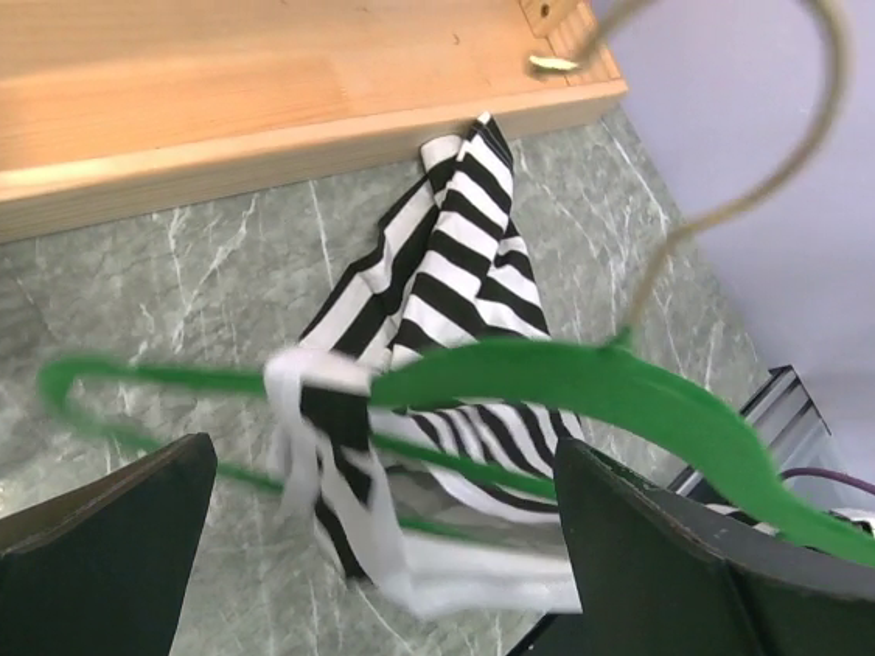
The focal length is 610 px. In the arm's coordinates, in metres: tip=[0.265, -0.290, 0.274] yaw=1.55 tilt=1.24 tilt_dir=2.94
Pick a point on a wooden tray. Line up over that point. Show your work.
Wooden tray: pixel (75, 112)
Where the gripper would land: (198, 518)
Offset right in the image: about -0.108 m
Offset up in the image: about 0.245 m
Image right, in the arm's axes = (cos(yaw), sin(yaw)) = (cos(1.55), sin(1.55)) = (0.021, 1.000)
Image up, in the arm's axes = (-sin(yaw), cos(yaw)) = (-1.000, 0.021)
Move = offset right * image right + offset up * image up = -0.108 * (0.021, 1.000) + 0.245 * (-1.000, 0.021) = (-0.247, -0.103) m
New position = tip + move = (0.265, -0.290) + (-0.247, -0.103) = (0.018, -0.393) m
Distance to move = sqrt((-0.247)^2 + (-0.103)^2) = 0.268 m
Lined up to begin with (within 0.02 m)? 0.268 >= 0.02, so no
